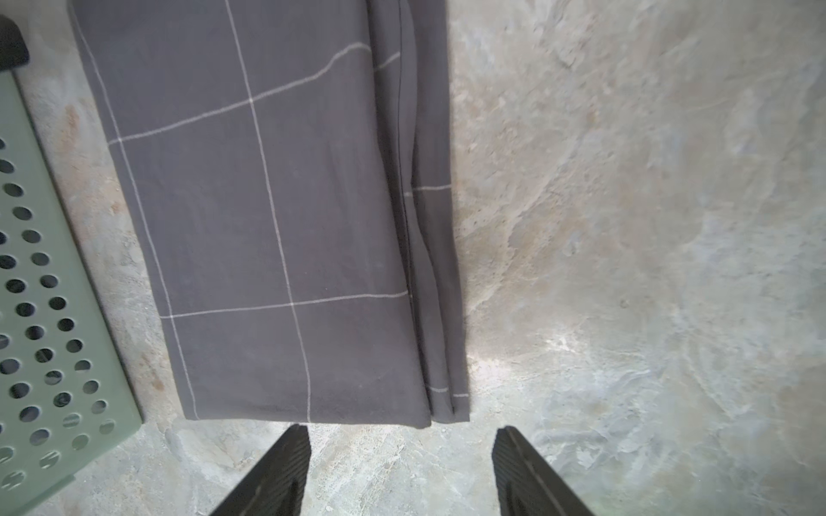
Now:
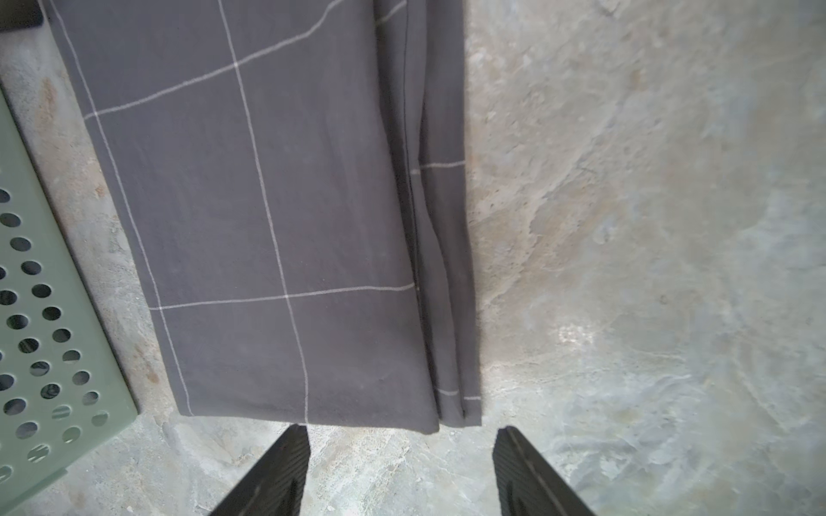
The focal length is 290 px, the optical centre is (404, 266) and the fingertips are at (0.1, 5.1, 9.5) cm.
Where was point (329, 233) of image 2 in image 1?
[332, 247]
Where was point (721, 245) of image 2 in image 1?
[667, 257]
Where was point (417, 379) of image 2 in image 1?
[411, 378]
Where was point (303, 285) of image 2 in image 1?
[307, 293]
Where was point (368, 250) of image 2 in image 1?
[367, 262]
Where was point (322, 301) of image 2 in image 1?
[325, 308]
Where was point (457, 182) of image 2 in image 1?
[445, 203]
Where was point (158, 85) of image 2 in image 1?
[179, 115]
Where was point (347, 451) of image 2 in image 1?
[346, 451]
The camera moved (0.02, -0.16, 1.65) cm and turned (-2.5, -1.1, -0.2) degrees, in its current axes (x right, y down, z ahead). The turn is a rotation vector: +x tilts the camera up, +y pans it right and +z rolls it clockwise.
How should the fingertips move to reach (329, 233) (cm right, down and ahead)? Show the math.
Same point in image 1: (332, 247)
Lens distortion: small
Without the rotation = (332, 247) rotated by (2.5, 1.1, 0.2) degrees = (338, 234)
Parallax in x = 338 - 329 = 9 px, too small to triangulate
Depth by eye ≈ 13.7 cm
Right of the camera ≈ -3.5 cm
Down from the camera ≈ -1.4 cm
Offset = (right, down, depth) - fingertips = (-3.5, -1.4, 13.7) - (0.1, 5.1, 9.5) = (-3.6, -6.5, 4.2) cm
Between the fingers? no
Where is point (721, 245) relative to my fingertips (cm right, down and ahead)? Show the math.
Same point in image 1: (667, 257)
Lens distortion: small
Without the rotation = (667, 257) rotated by (2.5, 1.1, 0.2) degrees = (678, 245)
Parallax in x = 678 - 721 = -43 px
Pixels from centre = 678 - 404 = 274 px
Depth = (focal length · move right - pixels from centre · move ahead) / parallax = (290 · 0.02 - 274 · 1.65) / (-43) = (5.8 - 452.1) / (-43) = -446.3 / (-43) = 10.4 cm
Right of the camera = (x - centre x) · depth / focal length = (721 - 404) · 10.4 / 290 = 11.4 cm
Down from the camera = (y - centre y) · depth / focal length = (245 - 266) · 10.4 / 290 = -0.8 cm
Offset = (right, down, depth) - fingertips = (11.4, -0.8, 10.4) - (0.1, 5.1, 9.5) = (11.3, -5.9, 0.9) cm
Between the fingers? no
